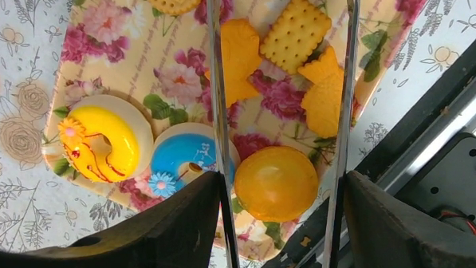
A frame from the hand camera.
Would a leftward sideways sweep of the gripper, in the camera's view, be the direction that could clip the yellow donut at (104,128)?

Yes.

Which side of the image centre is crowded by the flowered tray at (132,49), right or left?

Left.

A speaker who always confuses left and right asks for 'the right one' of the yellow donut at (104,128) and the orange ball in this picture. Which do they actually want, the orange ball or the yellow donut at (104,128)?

The yellow donut.

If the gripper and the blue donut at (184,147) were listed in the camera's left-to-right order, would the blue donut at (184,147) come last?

No.

